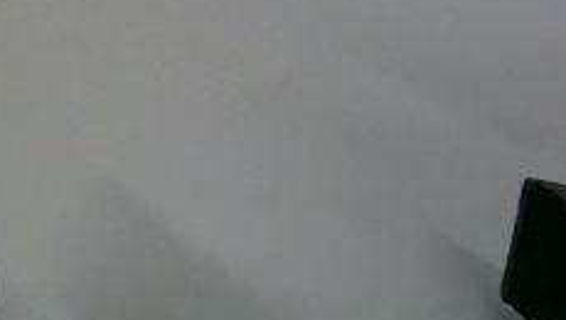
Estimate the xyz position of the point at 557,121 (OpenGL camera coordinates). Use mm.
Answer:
(59, 8, -128)

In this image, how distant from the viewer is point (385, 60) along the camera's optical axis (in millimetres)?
140

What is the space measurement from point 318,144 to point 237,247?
0.032 metres

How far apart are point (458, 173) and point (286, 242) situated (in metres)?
0.040

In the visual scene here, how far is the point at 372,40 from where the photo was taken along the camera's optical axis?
144mm

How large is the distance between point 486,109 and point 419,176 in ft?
0.079

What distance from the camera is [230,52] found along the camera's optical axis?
144mm

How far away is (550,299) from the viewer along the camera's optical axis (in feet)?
0.278

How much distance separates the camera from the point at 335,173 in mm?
122

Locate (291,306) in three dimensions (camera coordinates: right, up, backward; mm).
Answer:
(1, -28, -106)

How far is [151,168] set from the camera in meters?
0.124

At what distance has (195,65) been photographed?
0.466ft

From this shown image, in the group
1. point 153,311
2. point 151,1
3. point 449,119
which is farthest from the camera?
point 151,1

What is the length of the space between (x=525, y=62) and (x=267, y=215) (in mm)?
73

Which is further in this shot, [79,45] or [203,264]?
[79,45]

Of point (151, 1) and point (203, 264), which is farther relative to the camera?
point (151, 1)

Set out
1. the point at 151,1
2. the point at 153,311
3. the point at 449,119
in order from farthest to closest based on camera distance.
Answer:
the point at 151,1
the point at 449,119
the point at 153,311

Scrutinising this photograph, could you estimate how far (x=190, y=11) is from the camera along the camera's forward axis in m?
0.154

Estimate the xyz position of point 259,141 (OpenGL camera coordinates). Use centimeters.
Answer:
(-0.6, 0.4, -12.8)

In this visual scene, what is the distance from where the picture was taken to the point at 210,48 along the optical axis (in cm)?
14.5

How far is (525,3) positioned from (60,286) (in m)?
0.134

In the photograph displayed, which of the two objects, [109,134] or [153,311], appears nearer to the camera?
[153,311]
